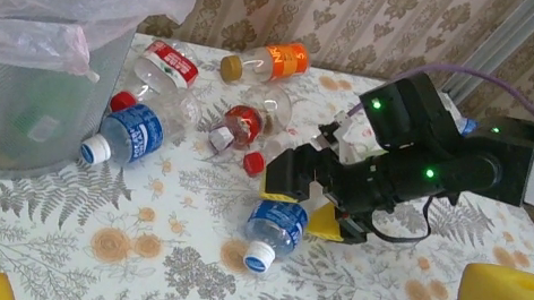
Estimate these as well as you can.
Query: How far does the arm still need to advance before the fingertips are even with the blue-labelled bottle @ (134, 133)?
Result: Around 15.2 in forward.
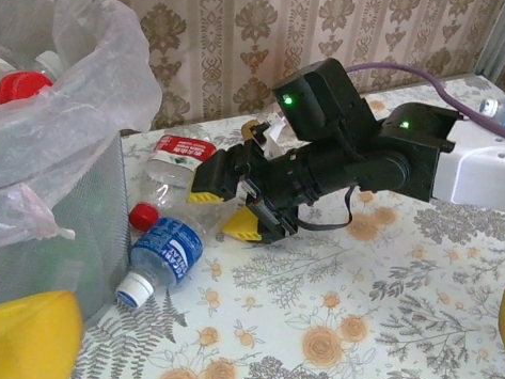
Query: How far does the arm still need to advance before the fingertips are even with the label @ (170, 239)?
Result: Around 10.9 in forward.
